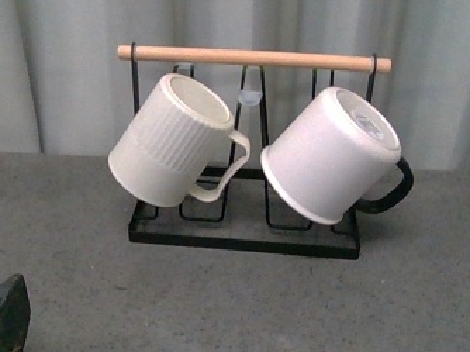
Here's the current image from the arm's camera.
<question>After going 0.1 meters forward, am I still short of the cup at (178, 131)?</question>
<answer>yep</answer>
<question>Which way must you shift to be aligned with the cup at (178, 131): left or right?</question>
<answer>left</answer>
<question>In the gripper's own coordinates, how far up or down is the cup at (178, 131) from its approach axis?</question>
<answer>down 0.143 meters</answer>
